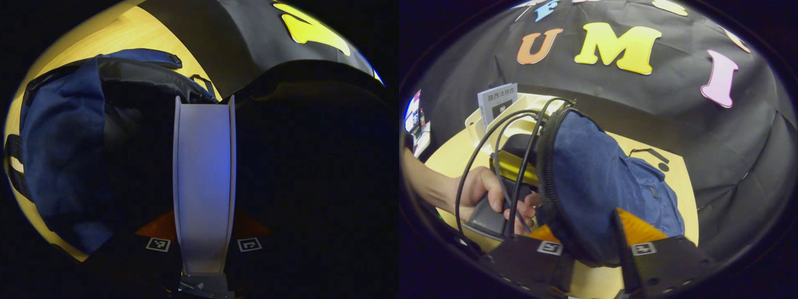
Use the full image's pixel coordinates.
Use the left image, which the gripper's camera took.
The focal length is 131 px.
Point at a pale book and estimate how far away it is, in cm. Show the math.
Position in the image: (204, 166)
Edges: (173, 185), (234, 185)
Size in the image = 234 - 173 = 61 px
Real size: about 4.0 cm
Depth = focal length * real size / size in the image = 131 * 4.0 / 61 = 8.6 cm
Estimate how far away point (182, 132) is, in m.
0.085
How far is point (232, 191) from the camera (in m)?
0.081
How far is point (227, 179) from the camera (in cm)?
8.3
